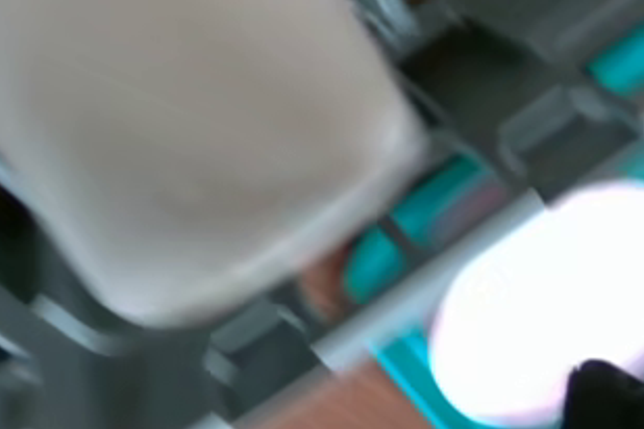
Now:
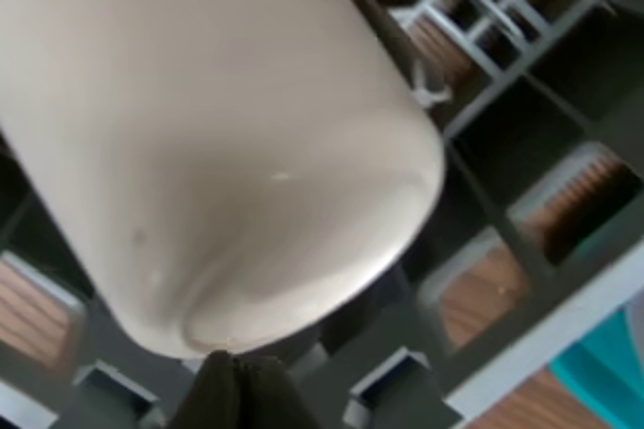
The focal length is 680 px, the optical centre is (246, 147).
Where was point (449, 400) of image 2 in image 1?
[317, 355]
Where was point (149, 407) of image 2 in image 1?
[7, 359]
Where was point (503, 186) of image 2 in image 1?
hidden
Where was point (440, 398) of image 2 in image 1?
[306, 353]
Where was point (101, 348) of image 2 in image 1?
out of view
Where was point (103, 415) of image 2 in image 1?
out of view
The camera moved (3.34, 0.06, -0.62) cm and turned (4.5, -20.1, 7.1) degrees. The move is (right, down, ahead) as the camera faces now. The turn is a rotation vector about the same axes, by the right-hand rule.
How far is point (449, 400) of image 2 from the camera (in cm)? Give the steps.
Same point in image 1: (317, 355)
Lens distortion: small
Without the rotation = (317, 355) rotated by (-4.5, 20.1, -7.1) degrees = (619, 415)
Disparity in x = 619 - 449 = 170 px
Pixels from centre = 619 - 246 = 373 px
Depth = (focal length * move right - pixels from centre * move ahead) / disparity = (680 * 3.34 - 373 * (-0.62)) / 170 = (2271.2 - (-231.26)) / 170 = 2502.46 / 170 = 14.7 cm
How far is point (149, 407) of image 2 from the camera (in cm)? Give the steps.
Same point in image 1: (7, 359)
Lens distortion: small
Without the rotation = (7, 359) rotated by (-4.5, 20.1, -7.1) degrees = (281, 420)
Disparity in x = 281 - 149 = 132 px
Pixels from centre = 281 - 246 = 35 px
Depth = (focal length * move right - pixels from centre * move ahead) / disparity = (680 * 3.34 - 35 * (-0.62)) / 132 = (2271.2 - (-21.7)) / 132 = 2292.9 / 132 = 17.4 cm
